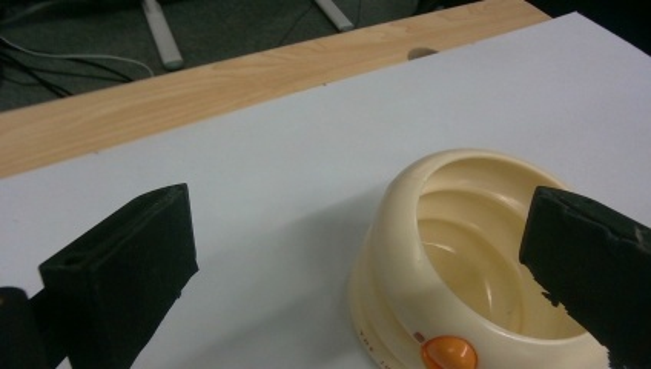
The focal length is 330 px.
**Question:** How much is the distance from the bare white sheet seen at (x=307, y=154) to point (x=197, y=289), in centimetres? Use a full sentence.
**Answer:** The 3D distance between the bare white sheet seen at (x=307, y=154) and point (x=197, y=289) comes to 12.8 centimeters.

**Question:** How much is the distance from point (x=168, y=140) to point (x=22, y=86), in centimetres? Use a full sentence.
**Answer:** The 3D distance between point (x=168, y=140) and point (x=22, y=86) comes to 129.6 centimeters.

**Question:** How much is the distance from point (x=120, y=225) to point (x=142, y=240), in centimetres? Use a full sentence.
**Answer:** The 3D distance between point (x=120, y=225) and point (x=142, y=240) comes to 0.5 centimeters.

